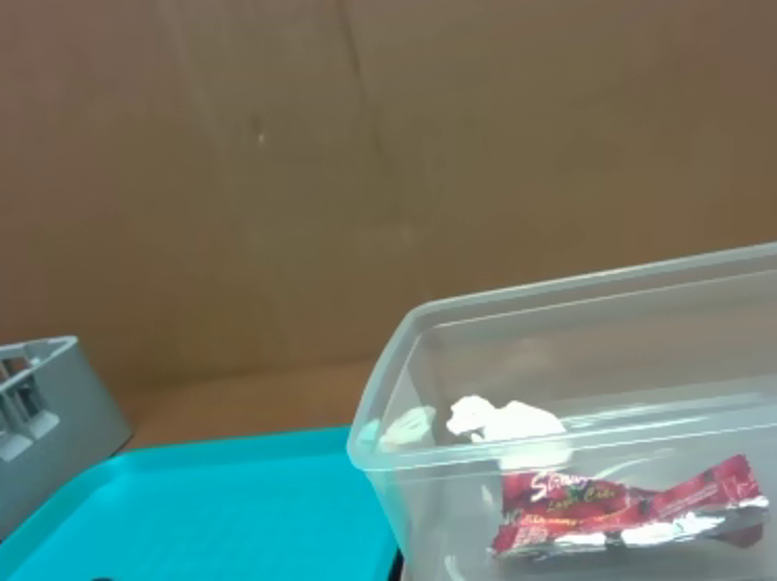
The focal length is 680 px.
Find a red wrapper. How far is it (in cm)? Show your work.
Pixel: (572, 515)
Endpoints: (504, 512), (765, 498)
Size in pixels = sqrt((765 - 504)**2 + (512 - 498)**2) = 261 px
True size ~ 11.5 cm
Distance from the camera = focal length * true size / size in pixels = 680 * 11.5 / 261 = 30.0 cm
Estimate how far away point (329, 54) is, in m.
0.54
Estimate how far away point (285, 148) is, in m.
0.58
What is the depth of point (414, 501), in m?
0.31
